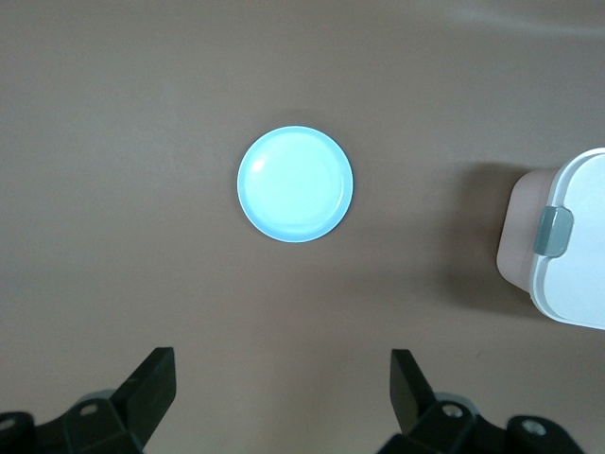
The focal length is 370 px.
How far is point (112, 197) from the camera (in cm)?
59.9
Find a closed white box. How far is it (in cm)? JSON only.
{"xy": [568, 246], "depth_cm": 48.0}
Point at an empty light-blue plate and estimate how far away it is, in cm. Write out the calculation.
Pixel: (294, 184)
Opposite edges: (237, 184), (354, 184)
Span in the image = 354 − 237 = 117 px
Real span ≈ 18.8 cm
Distance = focal length × real span ÷ span in the image = 370 × 18.8 ÷ 117 = 59.5 cm
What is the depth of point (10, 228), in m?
0.599
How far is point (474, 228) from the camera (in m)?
0.631
